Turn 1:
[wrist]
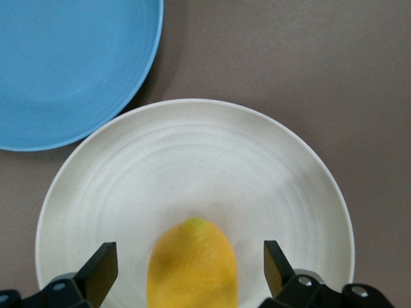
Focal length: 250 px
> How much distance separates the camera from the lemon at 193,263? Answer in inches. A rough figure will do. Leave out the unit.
6
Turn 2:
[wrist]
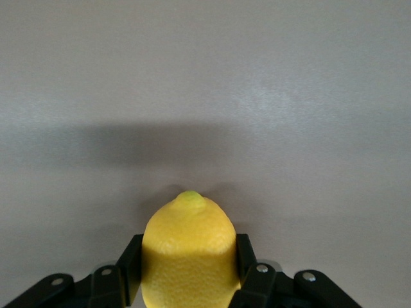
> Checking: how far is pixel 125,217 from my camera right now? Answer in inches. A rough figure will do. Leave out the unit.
7
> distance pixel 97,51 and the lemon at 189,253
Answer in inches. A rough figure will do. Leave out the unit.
5
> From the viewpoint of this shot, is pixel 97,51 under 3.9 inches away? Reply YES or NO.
NO
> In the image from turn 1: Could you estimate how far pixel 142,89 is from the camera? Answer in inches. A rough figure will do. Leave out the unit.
8
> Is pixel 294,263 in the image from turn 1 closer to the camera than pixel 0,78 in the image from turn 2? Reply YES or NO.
NO
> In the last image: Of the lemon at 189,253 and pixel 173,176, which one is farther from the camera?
pixel 173,176
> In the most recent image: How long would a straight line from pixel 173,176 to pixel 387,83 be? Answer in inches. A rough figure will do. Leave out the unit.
6
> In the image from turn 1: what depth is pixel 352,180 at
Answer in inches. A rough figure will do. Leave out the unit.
8
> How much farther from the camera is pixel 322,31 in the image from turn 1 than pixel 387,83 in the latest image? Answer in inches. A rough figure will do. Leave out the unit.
1
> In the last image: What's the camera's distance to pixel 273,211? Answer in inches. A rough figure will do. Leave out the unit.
7
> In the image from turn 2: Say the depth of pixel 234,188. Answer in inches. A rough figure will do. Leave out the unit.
7
